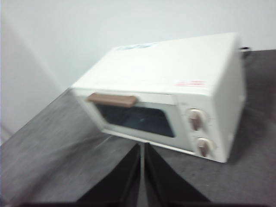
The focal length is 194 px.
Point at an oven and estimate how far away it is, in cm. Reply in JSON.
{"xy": [172, 85], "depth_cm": 33.6}
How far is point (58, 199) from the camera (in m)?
0.488
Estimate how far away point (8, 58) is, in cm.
132.5
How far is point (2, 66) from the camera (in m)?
1.316
